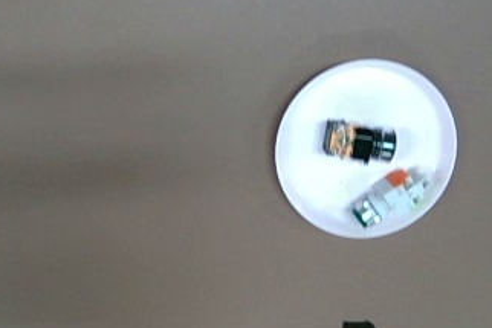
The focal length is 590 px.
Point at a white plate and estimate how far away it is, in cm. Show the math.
Location: (378, 93)
Edge pixels: (275, 148), (456, 148)
Span in pixels = 456 - 275 = 181 px
Physical span ~ 18.4 cm
Distance = focal length * physical span / span in pixels = 590 * 18.4 / 181 = 60.0 cm
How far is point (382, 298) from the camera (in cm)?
64.7
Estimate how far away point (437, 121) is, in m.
0.600
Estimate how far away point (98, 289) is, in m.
0.639
